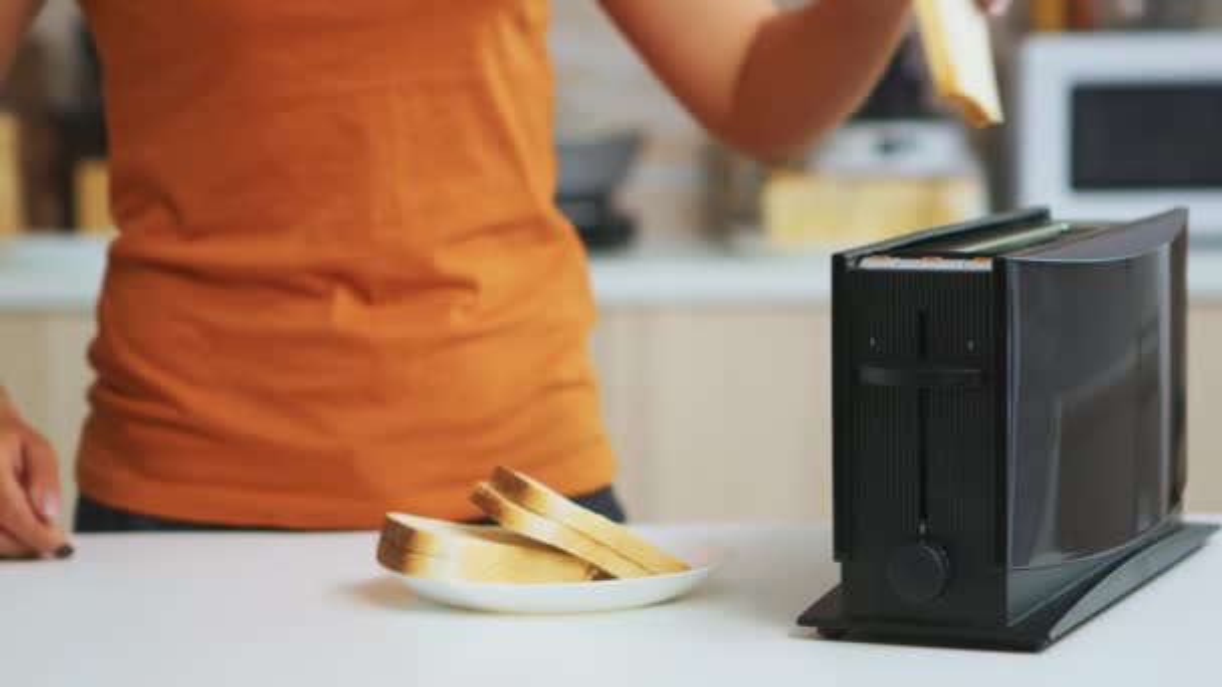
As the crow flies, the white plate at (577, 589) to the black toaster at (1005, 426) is 0.28 m.
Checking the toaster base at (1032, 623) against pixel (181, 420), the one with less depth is the toaster base at (1032, 623).
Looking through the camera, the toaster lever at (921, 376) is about 1.90 m away.
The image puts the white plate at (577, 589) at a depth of 1.96 m.
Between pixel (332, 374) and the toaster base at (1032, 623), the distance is 0.62 m.
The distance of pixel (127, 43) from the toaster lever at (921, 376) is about 0.72 m.
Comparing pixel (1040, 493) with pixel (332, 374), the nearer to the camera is pixel (1040, 493).
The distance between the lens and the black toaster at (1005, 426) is 1.88 m.
